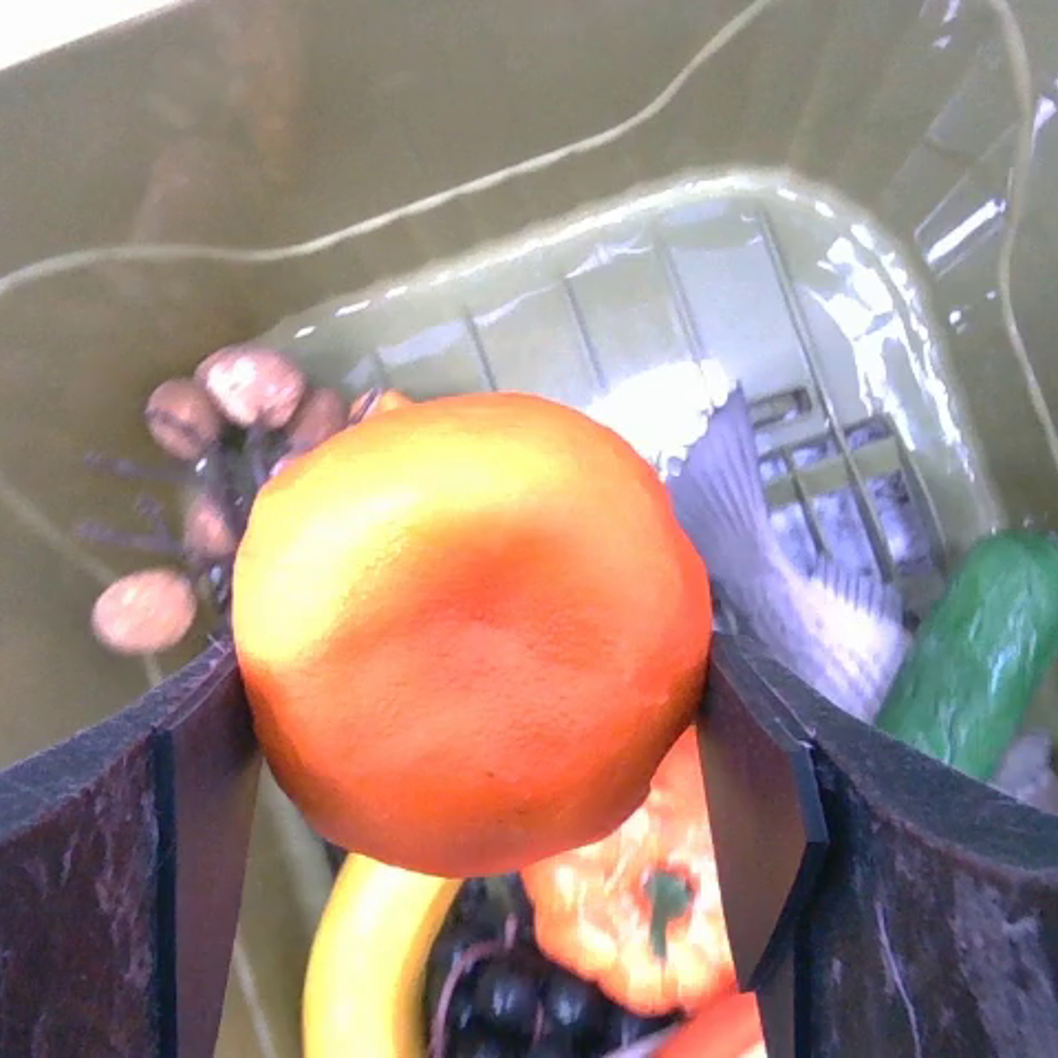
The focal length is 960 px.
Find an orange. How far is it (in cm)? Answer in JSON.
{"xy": [474, 611], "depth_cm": 12.0}
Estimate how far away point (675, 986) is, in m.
0.23
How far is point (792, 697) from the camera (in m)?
0.11
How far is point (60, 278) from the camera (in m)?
0.22
